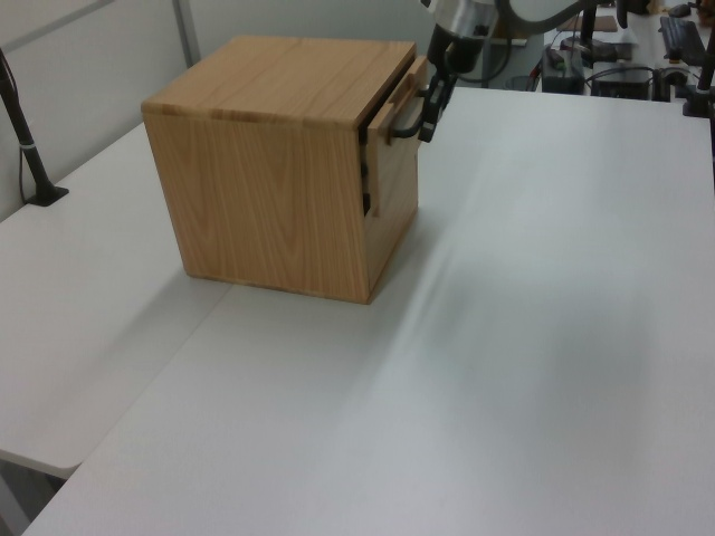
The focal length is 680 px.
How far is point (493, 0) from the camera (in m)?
0.915
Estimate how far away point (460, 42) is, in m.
0.952
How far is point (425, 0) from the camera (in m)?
0.990
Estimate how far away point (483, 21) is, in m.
0.930
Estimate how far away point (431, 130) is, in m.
1.068
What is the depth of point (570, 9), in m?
0.806
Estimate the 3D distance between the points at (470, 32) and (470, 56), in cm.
4.0
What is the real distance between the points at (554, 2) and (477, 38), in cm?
17.7
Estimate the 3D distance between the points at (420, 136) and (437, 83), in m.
0.109
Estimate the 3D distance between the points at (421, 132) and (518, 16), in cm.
27.9
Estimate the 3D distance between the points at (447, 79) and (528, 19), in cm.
18.4
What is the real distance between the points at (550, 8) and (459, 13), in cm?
15.4
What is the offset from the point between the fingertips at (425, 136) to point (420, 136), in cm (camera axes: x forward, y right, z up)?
-0.6, -0.8, -0.1
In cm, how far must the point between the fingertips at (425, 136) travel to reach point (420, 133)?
1.9
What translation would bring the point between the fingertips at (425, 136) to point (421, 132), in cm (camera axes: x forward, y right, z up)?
-1.8, -0.7, 0.3
